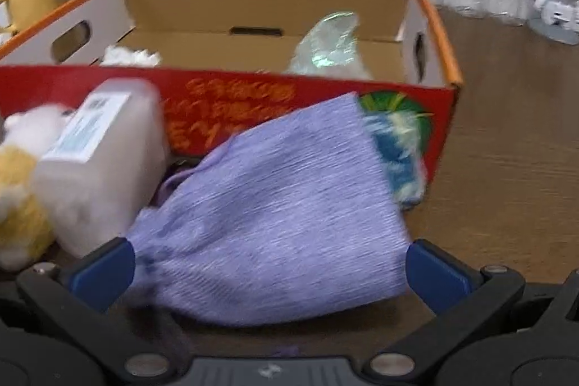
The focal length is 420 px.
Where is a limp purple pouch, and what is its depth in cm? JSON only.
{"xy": [277, 222], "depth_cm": 19.4}
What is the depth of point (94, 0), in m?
0.395
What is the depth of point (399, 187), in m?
0.198
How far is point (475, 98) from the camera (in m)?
0.339
